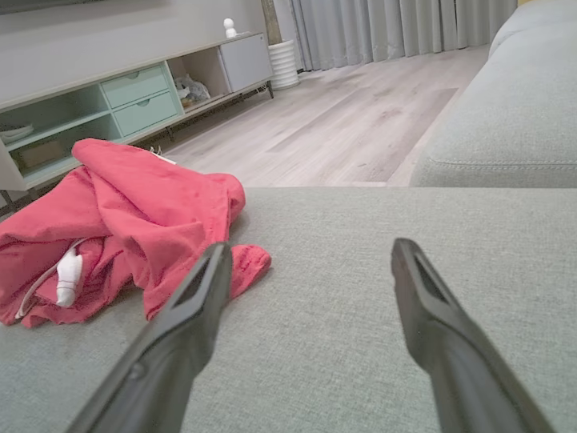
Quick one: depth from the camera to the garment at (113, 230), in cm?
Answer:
29.1cm
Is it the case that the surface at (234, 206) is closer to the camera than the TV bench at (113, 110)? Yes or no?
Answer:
yes
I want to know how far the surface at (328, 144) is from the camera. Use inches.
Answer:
69.7in
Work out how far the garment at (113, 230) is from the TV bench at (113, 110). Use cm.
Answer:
195.4cm
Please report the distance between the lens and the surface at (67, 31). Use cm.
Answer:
211.9cm
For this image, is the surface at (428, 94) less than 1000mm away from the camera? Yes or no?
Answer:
no
